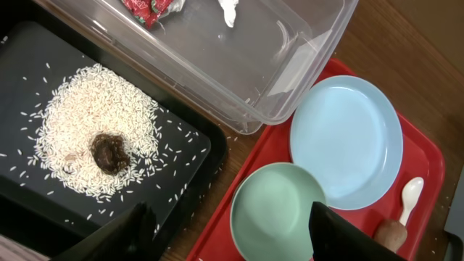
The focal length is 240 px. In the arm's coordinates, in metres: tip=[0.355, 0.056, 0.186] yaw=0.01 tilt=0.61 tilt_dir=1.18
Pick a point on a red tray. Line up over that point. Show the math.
Red tray: pixel (423, 164)
Spot straight below the gripper: (189, 174)
Gap right in the picture ≈ 0.380 m
Gap up in the picture ≈ 0.010 m
Picture right, in the arm's axes = (cos(yaw), sin(yaw)) = (cos(0.01), sin(0.01)) = (1.000, 0.010)
Picture up, in the arm's axes = (-sin(yaw), cos(yaw)) = (-0.010, 1.000)
Move = gap right × picture right + gap up × picture up = 0.380 × (1.000, 0.010) + 0.010 × (-0.010, 1.000) = (0.380, 0.014) m
New position = tip + move = (0.355, 0.056) + (0.380, 0.014) = (0.735, 0.070) m
Distance to move = √(0.380² + 0.014²) = 0.380 m
Lined up before the move (within 0.02 m)? 0.380 ≥ 0.02, so no
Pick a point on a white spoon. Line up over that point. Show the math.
White spoon: pixel (413, 188)
Spot straight below the gripper: (189, 174)
Gap right in the picture ≈ 0.345 m
Gap up in the picture ≈ -0.026 m
Picture right, in the arm's axes = (cos(yaw), sin(yaw)) = (cos(0.01), sin(0.01)) = (1.000, 0.010)
Picture up, in the arm's axes = (-sin(yaw), cos(yaw)) = (-0.010, 1.000)
Move = gap right × picture right + gap up × picture up = 0.345 × (1.000, 0.010) + (-0.026) × (-0.010, 1.000) = (0.345, -0.023) m
New position = tip + move = (0.355, 0.056) + (0.345, -0.023) = (0.700, 0.033) m
Distance to move = √(0.345² + (-0.023)²) = 0.346 m
Lined up before the move (within 0.02 m)? 0.346 ≥ 0.02, so no
